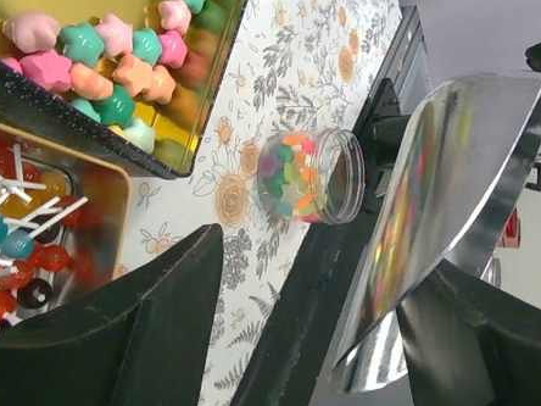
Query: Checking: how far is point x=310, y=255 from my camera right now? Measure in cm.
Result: 48.8 cm, roughly.
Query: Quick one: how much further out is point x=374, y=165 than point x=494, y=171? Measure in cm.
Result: That's about 49.3 cm.
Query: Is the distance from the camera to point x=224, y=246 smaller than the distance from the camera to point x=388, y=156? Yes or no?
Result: Yes
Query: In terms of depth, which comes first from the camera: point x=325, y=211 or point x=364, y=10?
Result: Point x=325, y=211 is nearer.
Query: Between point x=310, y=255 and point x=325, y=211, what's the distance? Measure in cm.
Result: Estimated: 9.8 cm.
